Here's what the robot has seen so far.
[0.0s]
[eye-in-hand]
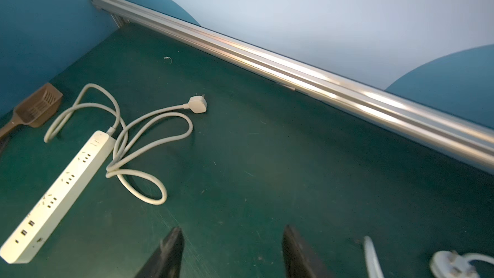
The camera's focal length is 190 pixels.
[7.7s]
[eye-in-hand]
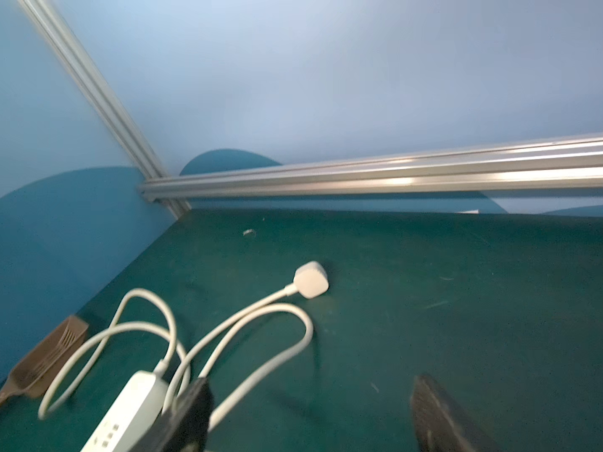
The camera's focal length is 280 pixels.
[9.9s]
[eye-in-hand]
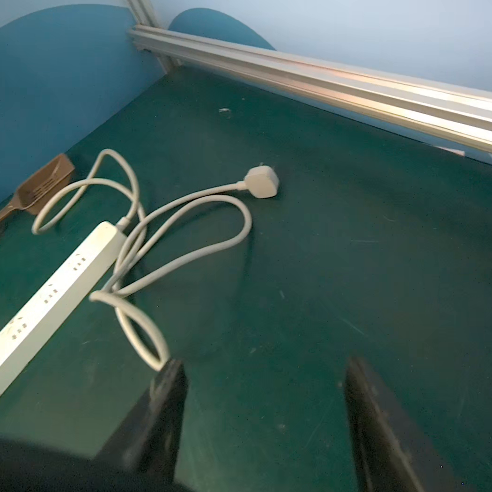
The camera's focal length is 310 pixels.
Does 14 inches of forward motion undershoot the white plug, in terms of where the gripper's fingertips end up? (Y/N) N
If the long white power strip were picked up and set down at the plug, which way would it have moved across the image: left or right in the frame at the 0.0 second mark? right
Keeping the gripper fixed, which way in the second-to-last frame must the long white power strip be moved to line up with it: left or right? right
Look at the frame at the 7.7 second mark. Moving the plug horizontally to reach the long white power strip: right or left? left
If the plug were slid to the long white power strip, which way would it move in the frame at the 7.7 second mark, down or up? down
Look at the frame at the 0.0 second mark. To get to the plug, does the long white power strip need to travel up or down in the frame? up
